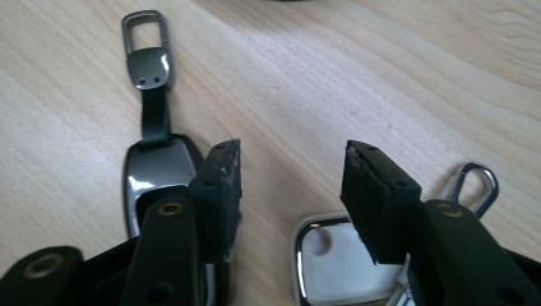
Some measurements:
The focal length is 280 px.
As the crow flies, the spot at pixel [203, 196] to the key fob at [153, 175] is 0.055m.
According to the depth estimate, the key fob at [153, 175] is 0.117m from the camera.
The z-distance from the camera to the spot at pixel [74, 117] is 0.135m.
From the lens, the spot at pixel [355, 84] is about 0.144m away.
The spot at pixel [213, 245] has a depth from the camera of 0.075m.
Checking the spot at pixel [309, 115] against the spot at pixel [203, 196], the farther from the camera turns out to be the spot at pixel [309, 115].
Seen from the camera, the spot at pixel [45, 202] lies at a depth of 0.131m.
